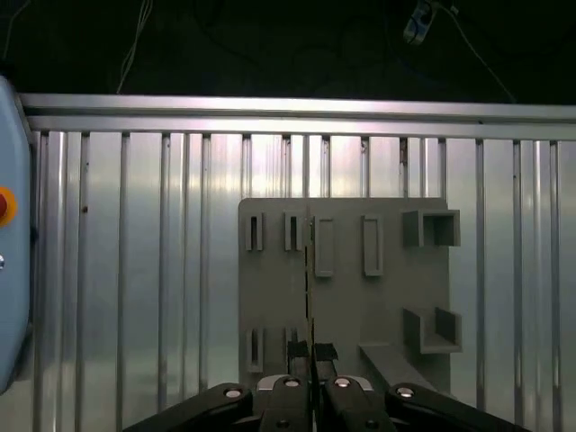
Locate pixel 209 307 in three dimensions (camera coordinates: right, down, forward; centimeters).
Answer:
(-7.5, 8.4, 34.9)

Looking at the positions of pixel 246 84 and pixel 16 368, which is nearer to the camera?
pixel 16 368

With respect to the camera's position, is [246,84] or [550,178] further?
[246,84]

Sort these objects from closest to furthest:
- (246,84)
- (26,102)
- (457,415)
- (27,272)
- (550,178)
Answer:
(457,415) → (27,272) → (26,102) → (550,178) → (246,84)

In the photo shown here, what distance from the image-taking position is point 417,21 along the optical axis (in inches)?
47.50

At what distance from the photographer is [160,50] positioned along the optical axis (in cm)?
117.2

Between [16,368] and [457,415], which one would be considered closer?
[457,415]

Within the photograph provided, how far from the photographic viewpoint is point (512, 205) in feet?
1.195

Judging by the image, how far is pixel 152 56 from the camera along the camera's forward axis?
46.07 inches

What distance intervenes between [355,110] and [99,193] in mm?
268

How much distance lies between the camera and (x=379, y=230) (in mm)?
339

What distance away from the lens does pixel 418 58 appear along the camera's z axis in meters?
1.204

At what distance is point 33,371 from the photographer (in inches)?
13.33

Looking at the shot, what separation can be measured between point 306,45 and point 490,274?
1056 millimetres

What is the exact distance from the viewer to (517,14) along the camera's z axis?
123.1cm

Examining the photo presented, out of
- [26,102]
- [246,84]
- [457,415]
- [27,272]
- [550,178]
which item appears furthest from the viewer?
[246,84]

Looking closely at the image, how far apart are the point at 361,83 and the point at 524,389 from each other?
104.6cm

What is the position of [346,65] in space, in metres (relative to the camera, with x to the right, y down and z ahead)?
(0.203, -0.523, 1.190)

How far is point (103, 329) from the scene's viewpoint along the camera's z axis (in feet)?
1.131

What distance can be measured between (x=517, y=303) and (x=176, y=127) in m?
0.387

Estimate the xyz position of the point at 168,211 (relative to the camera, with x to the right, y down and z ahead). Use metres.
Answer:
(-0.116, -0.009, 0.352)

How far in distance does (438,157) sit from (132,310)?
344 millimetres

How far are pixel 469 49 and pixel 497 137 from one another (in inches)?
42.23
